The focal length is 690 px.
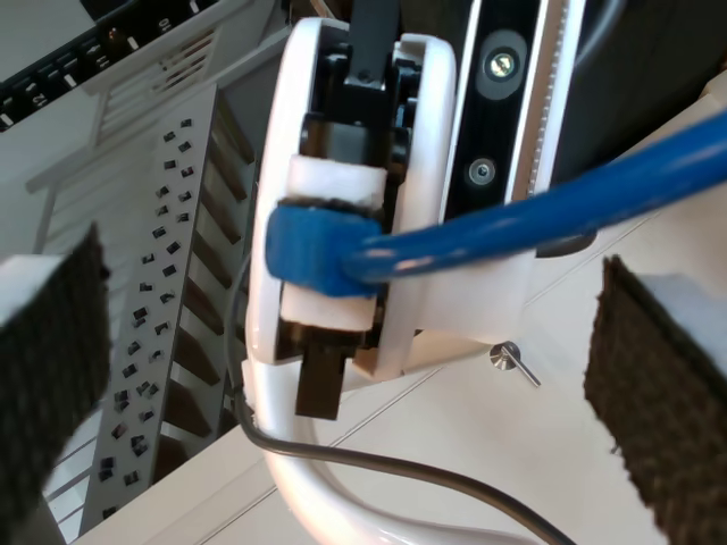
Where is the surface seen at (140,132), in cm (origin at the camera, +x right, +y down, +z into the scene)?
(-120.5, -71.8, 362.6)

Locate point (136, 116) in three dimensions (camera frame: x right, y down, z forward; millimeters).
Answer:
(-1222, -801, 3625)

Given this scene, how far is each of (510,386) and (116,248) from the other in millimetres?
2561

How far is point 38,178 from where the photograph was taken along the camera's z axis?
346.5 cm

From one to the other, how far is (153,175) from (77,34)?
11.065ft

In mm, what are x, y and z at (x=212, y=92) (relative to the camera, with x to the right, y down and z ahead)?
(-846, -948, 3708)

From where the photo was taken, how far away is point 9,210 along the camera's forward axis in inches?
133.99

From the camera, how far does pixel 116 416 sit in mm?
2987

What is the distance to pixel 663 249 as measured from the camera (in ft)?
5.890

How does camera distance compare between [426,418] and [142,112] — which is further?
[142,112]

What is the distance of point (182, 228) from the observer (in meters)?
3.566

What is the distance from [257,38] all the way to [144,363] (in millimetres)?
1787

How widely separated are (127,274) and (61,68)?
3214 millimetres

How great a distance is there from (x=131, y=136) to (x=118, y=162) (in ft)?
0.496

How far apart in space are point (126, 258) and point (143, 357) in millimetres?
571

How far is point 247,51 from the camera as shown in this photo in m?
3.710

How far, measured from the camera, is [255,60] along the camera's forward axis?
3702 mm

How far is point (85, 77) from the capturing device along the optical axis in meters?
0.425

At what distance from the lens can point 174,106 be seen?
371.5 centimetres

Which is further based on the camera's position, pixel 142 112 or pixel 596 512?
pixel 142 112

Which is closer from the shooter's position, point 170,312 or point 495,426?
point 495,426
